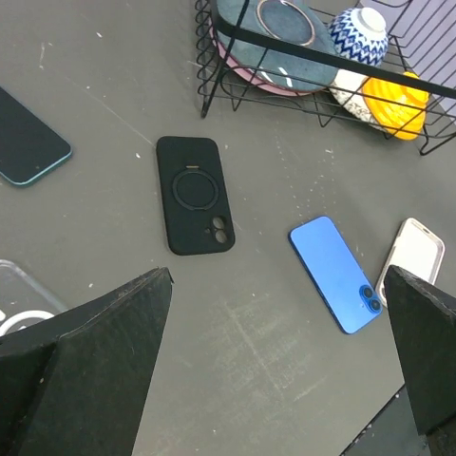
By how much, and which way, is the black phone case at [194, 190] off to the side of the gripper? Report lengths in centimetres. left: 9.6 cm
